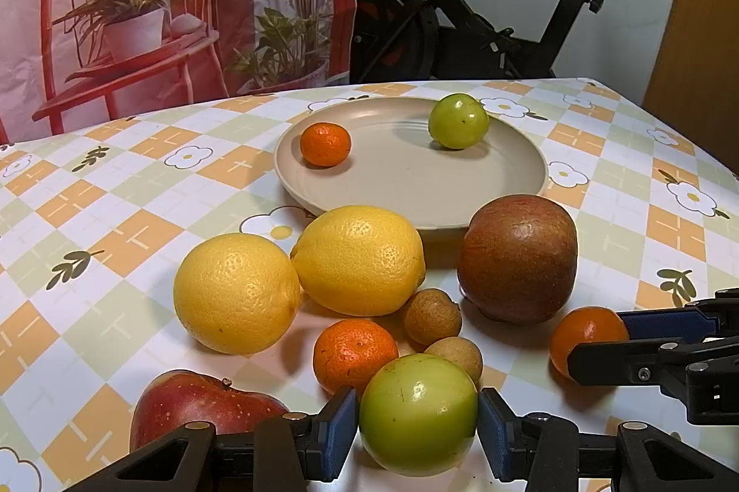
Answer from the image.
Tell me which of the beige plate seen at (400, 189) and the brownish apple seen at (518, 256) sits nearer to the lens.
The brownish apple

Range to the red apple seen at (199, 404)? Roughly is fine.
About 0.12 m

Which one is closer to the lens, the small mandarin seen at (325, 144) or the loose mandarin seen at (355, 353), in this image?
The loose mandarin

